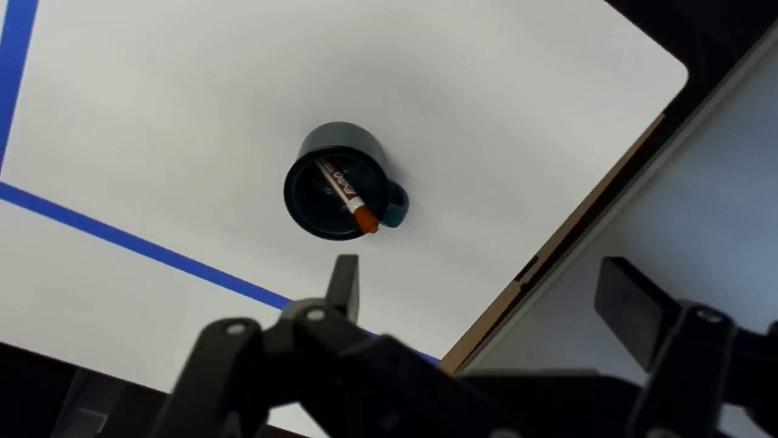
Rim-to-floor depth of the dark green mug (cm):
7.9 centimeters
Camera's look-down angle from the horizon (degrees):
60°
